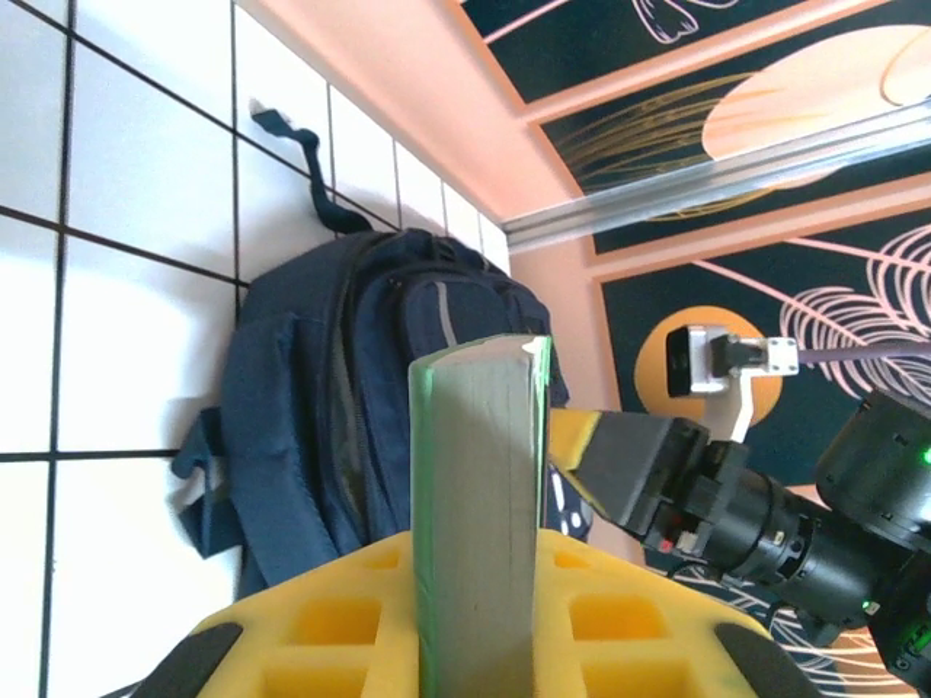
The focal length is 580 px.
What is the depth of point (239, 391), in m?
0.283
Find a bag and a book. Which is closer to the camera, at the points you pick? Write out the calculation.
Bag: pixel (313, 407), depth ≈ 28.7 cm
Book: pixel (474, 464), depth ≈ 5.8 cm
Compare the depths: 5.8 < 28.7
Closer to the camera: book
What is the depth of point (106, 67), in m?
0.286
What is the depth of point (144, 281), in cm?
28.6
